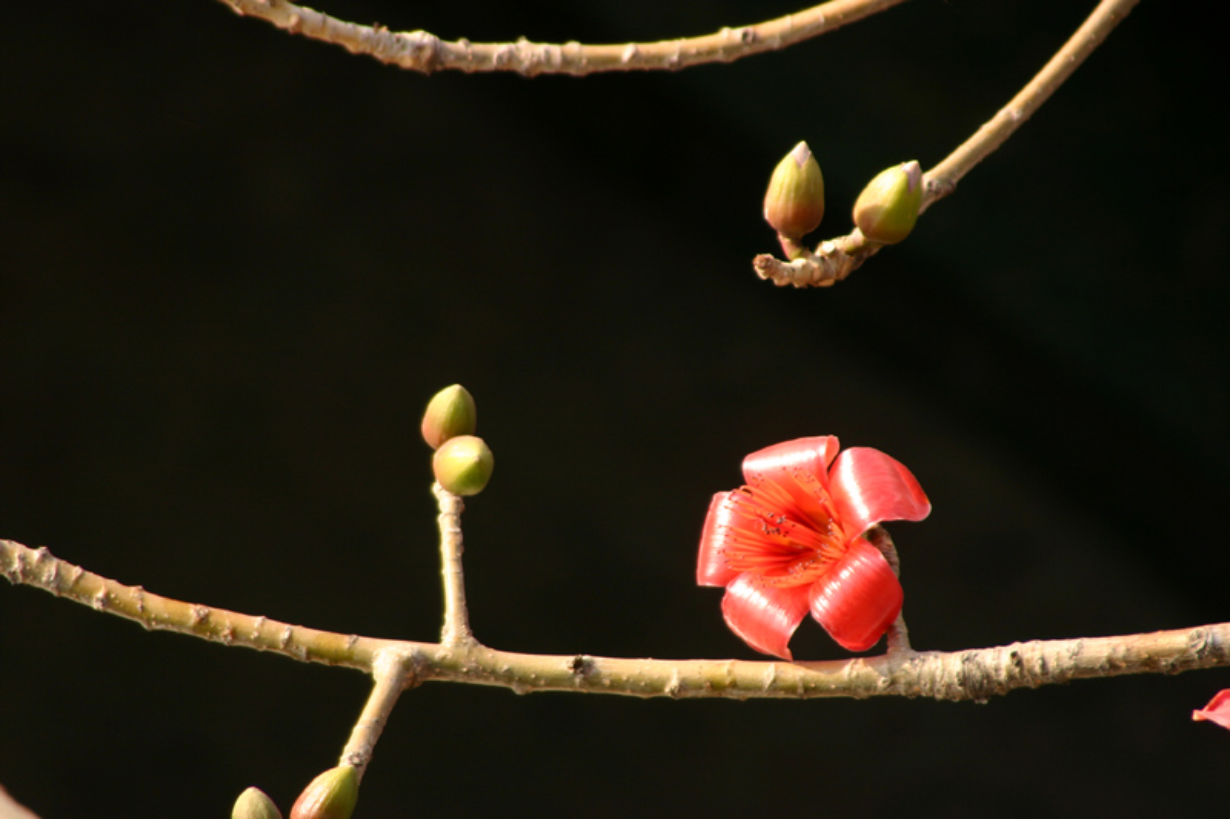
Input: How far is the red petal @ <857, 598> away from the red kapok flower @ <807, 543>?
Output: 9.6cm.
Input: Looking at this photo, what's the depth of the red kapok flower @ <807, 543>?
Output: 77.4cm.
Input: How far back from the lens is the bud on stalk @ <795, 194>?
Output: 71.7cm.
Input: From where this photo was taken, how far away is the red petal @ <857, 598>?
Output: 67.9cm.
